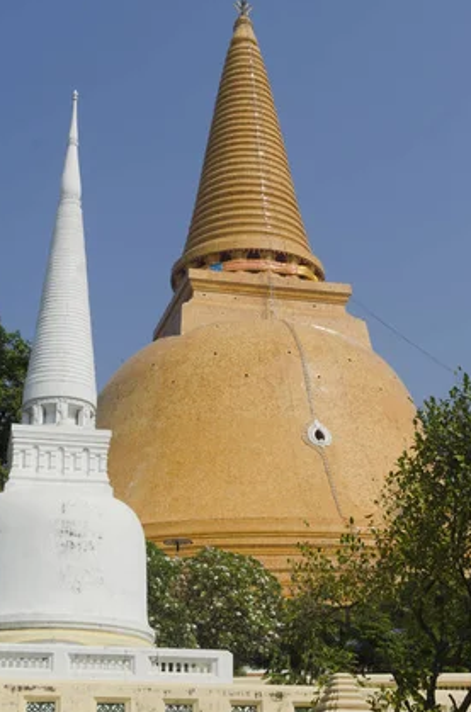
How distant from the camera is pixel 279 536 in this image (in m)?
30.0

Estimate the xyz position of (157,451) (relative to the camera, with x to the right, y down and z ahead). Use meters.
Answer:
(-2.35, 2.85, 33.49)

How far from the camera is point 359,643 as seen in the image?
19473mm

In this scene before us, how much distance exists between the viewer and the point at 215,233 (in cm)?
4498

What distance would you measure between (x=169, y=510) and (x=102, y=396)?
6.96m

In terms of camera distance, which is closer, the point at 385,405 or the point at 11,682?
the point at 11,682

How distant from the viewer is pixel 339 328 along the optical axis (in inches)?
1663

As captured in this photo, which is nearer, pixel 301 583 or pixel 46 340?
pixel 301 583

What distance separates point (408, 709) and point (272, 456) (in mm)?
20253

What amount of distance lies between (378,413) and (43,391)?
14.8m

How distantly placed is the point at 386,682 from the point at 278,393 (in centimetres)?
1872

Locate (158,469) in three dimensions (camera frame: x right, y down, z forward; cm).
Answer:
(-225, 335, 3288)

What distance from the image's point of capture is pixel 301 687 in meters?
15.5

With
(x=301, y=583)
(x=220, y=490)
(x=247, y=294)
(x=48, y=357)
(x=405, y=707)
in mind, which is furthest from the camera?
(x=247, y=294)

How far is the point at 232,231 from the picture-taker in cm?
4457

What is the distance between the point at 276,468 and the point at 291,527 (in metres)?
2.74

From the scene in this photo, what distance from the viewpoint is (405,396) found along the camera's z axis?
1492 inches

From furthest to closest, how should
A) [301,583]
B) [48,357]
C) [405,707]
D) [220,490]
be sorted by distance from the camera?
1. [220,490]
2. [48,357]
3. [301,583]
4. [405,707]

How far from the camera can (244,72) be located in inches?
1957

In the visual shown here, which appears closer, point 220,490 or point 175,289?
point 220,490

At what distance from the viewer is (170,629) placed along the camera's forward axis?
23.7 metres

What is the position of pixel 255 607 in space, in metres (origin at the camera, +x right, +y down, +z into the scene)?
(0.44, 5.45, 24.32)

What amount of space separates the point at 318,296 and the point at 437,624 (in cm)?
2864
